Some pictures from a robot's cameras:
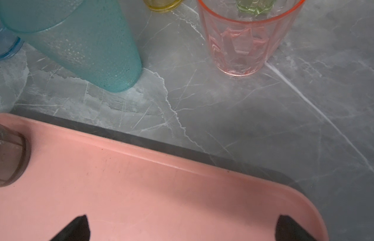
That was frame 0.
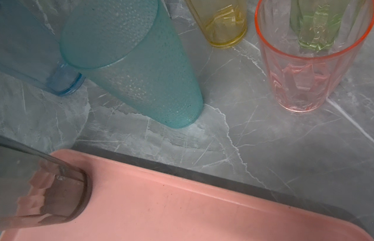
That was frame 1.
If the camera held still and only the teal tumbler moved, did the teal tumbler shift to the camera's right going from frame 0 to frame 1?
yes

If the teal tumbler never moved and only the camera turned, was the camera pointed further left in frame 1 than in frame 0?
yes

